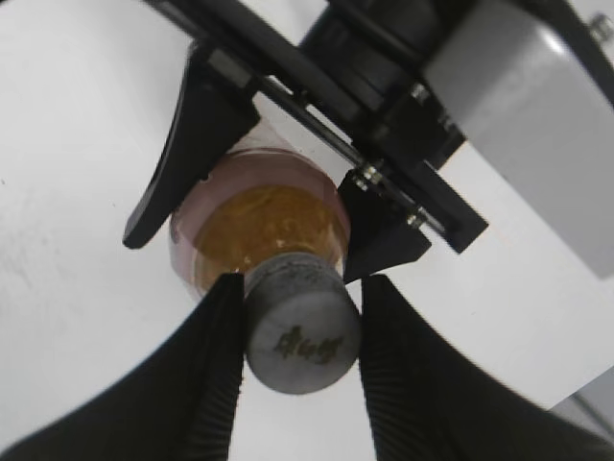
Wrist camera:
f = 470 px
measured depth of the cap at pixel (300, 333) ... 4.1 inches.
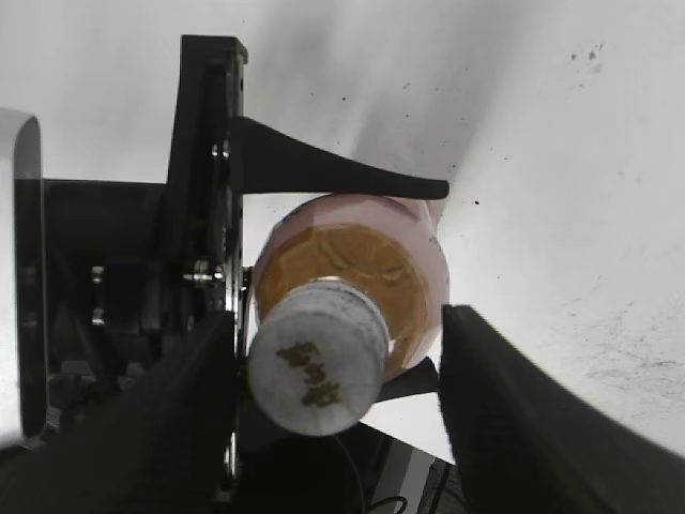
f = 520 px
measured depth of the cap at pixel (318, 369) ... 4.3 inches.
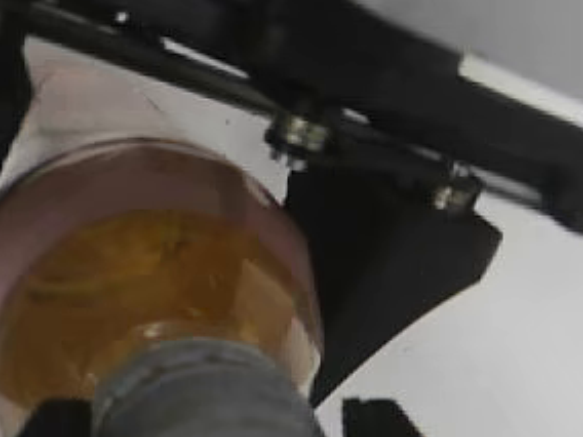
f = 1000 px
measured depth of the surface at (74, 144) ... 6.4 inches.
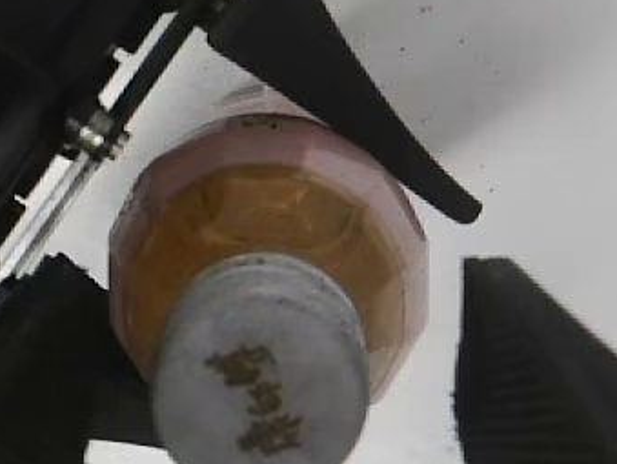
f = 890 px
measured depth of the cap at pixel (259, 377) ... 4.6 inches.
